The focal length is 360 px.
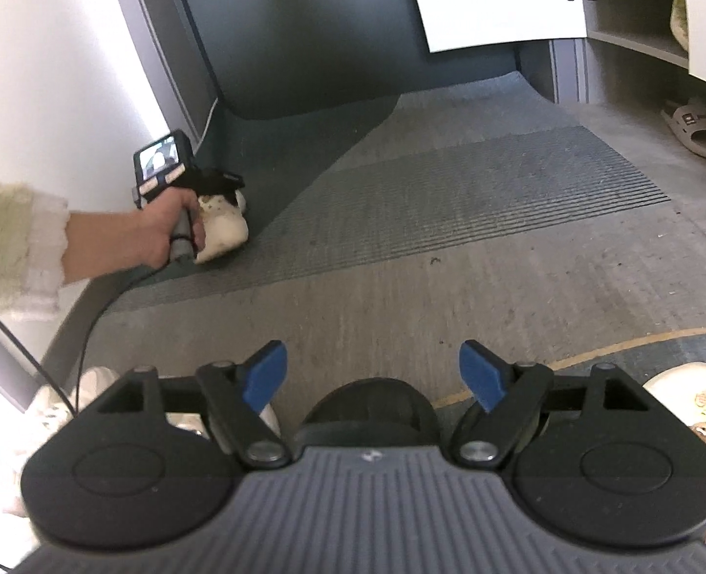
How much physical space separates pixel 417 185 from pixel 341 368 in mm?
350

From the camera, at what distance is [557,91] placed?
26.90 inches

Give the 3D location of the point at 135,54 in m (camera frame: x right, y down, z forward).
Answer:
(-0.561, -0.567, 0.653)

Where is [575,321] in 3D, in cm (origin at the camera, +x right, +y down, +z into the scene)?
(21.9, 3.8, 31.1)

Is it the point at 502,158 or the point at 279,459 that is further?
the point at 502,158

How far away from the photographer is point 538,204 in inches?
17.86

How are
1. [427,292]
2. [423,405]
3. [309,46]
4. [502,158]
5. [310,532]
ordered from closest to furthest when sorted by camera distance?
[310,532], [423,405], [427,292], [502,158], [309,46]

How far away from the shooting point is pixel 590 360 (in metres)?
0.28

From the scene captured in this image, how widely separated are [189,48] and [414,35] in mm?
617

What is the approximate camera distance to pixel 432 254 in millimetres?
448

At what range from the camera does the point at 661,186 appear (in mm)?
394

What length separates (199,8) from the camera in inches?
28.92

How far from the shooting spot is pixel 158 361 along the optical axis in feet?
1.53

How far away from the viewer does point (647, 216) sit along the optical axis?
1.202 ft

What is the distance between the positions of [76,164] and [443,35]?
828 millimetres

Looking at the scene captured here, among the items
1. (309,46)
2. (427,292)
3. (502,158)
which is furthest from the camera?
(309,46)

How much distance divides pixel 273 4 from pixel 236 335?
859 millimetres

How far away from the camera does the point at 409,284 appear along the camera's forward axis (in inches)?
16.71

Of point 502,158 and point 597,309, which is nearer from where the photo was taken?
point 597,309

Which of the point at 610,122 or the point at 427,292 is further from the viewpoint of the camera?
the point at 610,122

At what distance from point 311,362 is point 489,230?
0.911 feet

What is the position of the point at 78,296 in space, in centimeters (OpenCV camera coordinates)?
(-53.0, 2.7, 55.6)

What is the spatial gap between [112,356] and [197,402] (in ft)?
1.86
